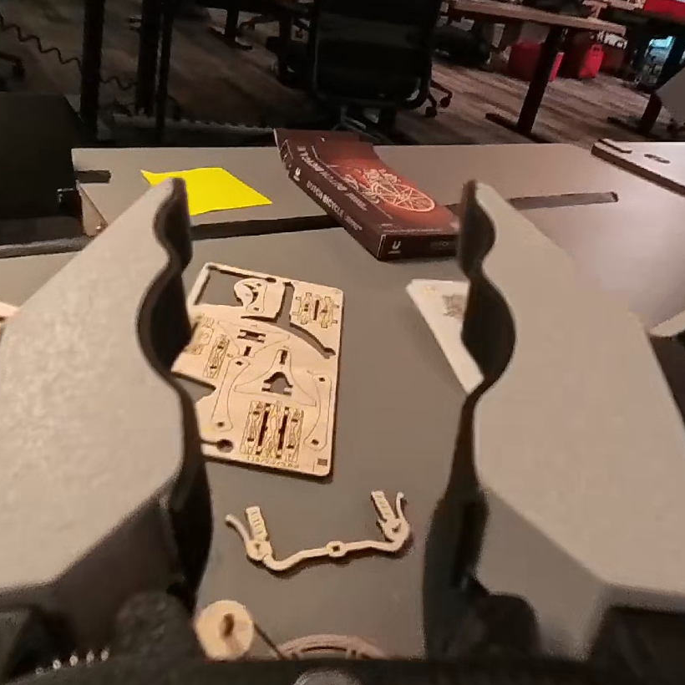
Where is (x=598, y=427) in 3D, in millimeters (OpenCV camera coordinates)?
(30, 9, 81)

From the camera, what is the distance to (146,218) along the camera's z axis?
114mm

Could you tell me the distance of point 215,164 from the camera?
582 millimetres

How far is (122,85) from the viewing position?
297.2 cm

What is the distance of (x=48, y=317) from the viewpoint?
94 mm

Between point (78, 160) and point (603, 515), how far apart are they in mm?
539

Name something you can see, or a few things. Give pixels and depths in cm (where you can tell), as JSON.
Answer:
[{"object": "wooden parts sheet", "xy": [271, 372], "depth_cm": 34.7}, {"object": "yellow paper", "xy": [205, 190]}]

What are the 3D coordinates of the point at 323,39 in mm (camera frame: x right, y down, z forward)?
(-64, -1005, 2082)

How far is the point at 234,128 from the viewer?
262.2 centimetres

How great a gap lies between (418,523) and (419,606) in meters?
0.038

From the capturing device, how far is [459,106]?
13.448 ft

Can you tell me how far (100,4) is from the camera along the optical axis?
2.265m

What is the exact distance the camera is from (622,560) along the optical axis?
0.069 meters
